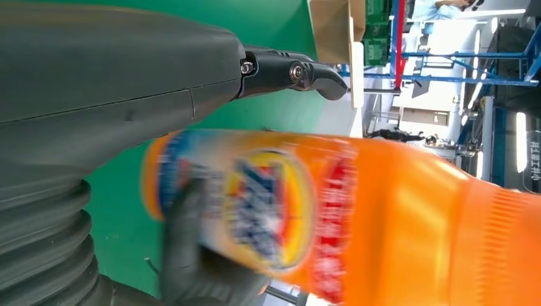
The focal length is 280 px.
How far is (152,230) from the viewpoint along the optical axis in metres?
0.42
